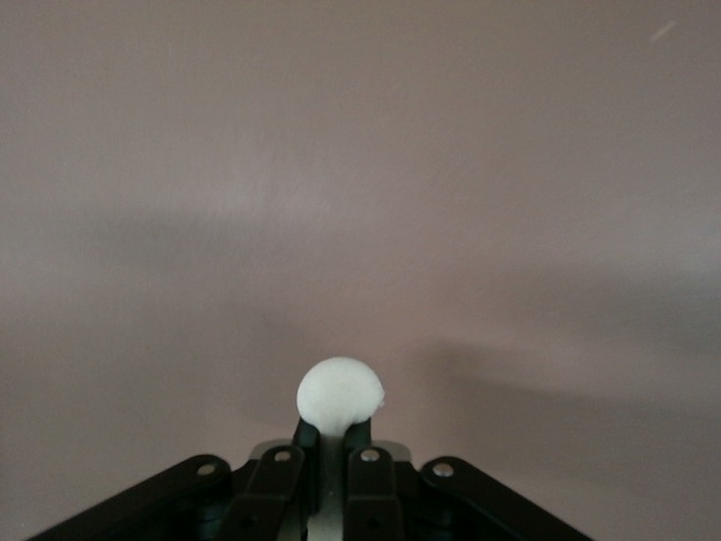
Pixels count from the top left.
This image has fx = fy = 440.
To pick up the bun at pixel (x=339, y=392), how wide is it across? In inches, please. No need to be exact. 1 in
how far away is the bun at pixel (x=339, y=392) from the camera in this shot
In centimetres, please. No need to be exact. 14 cm
